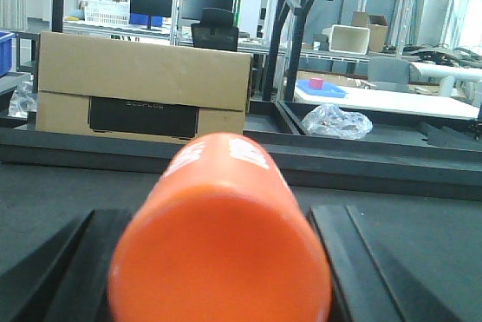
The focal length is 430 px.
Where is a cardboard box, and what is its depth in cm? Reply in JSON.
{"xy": [103, 88], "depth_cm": 91.9}
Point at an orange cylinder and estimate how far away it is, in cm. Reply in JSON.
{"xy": [218, 259], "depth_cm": 8.2}
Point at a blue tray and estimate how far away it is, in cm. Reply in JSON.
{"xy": [330, 90], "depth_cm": 218.8}
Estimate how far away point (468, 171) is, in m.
1.006
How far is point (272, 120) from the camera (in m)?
1.718
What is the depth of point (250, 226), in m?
0.082
